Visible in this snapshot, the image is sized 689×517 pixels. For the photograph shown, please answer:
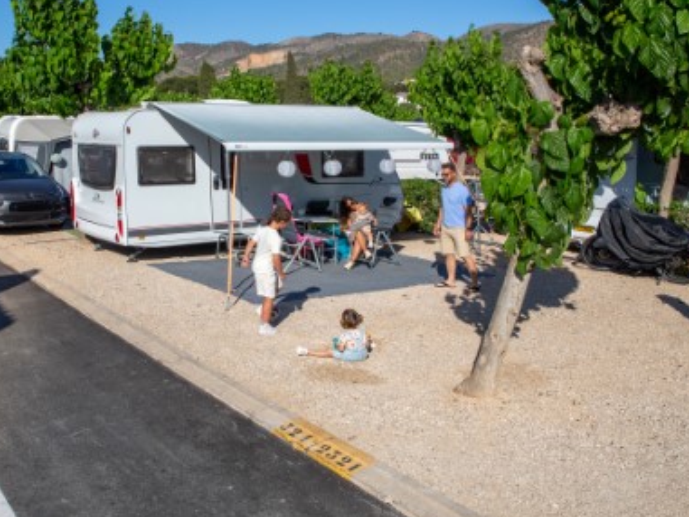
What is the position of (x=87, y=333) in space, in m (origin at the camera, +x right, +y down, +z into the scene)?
(-2.78, 0.82, 8.66)

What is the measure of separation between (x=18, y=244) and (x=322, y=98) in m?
16.6

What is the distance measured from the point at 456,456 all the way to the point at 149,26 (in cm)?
1313

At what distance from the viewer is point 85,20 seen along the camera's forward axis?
15495 mm

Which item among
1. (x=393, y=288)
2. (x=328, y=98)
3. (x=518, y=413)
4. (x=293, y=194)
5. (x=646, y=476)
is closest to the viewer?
(x=646, y=476)

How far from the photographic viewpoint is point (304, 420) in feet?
20.6

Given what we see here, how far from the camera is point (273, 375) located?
24.0 ft

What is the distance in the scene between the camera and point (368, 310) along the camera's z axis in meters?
9.88

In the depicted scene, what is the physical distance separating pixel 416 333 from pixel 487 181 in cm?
319

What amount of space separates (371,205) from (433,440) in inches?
360

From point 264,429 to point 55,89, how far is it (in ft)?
38.3

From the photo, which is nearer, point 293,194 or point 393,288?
point 393,288

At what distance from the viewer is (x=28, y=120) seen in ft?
69.2

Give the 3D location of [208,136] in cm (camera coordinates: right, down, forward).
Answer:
(-200, -180, 1188)

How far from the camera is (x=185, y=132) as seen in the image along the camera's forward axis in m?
12.9

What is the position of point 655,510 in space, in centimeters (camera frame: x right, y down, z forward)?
(181, 147, 500)

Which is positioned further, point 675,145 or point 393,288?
point 393,288

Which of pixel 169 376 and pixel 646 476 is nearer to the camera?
pixel 646 476

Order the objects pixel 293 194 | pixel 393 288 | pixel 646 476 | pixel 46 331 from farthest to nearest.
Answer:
pixel 293 194 > pixel 393 288 > pixel 46 331 > pixel 646 476

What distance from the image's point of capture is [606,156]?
21.5 feet

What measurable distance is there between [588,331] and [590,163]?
3053mm

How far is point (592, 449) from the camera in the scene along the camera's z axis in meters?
5.85

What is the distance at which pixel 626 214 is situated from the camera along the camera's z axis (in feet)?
39.0
